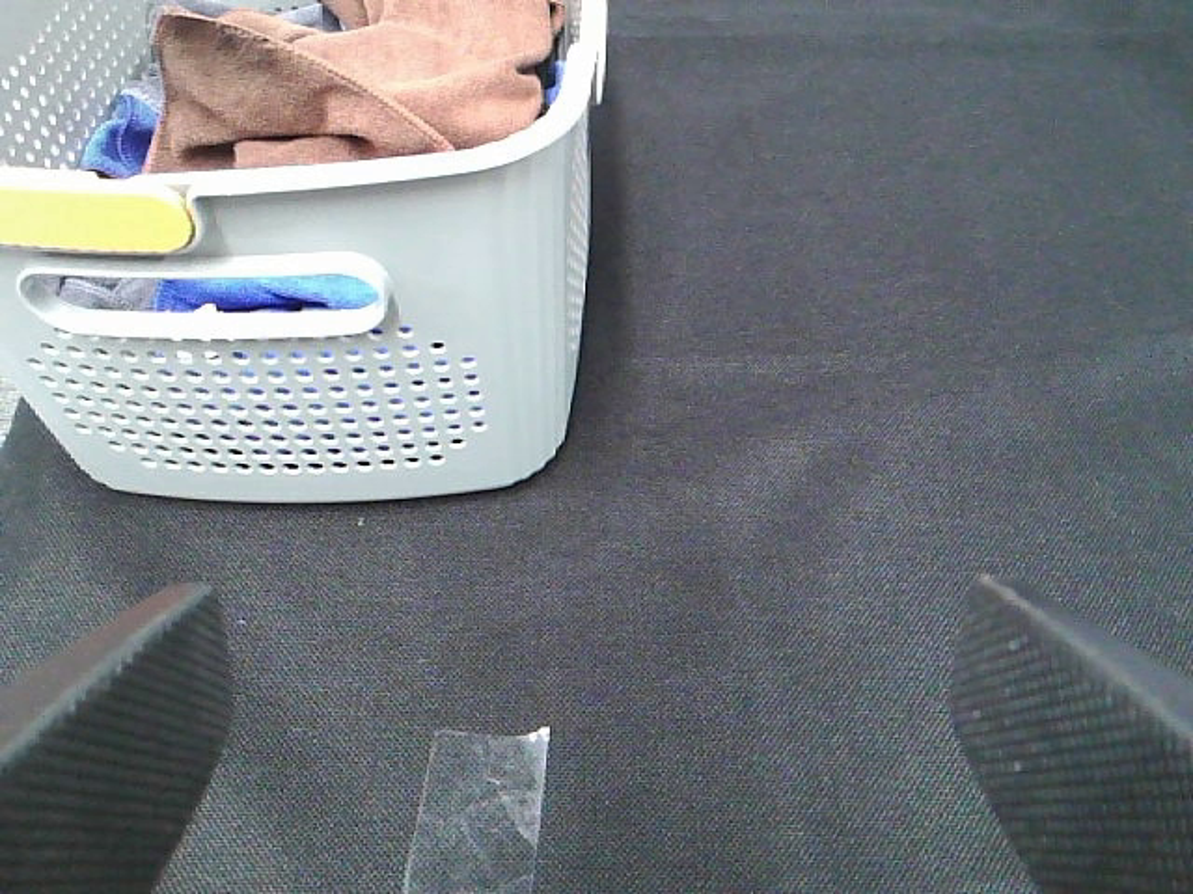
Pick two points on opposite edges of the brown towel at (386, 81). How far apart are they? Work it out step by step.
Real size ≈ 18.8 cm
Opposite edges: (163, 89), (538, 76)
Size in pixels = √((538 - 163)² + (89 - 76)²) = 375 px
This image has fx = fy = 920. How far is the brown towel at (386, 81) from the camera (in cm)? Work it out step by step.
Depth = focal length · real size / size in pixels = 920 · 18.8 / 375 = 46.1 cm
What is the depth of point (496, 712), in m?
0.361
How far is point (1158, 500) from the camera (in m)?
0.421
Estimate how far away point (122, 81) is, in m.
0.517
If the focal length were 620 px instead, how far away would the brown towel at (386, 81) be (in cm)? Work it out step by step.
Depth = focal length · real size / size in pixels = 620 · 18.8 / 375 = 31.1 cm
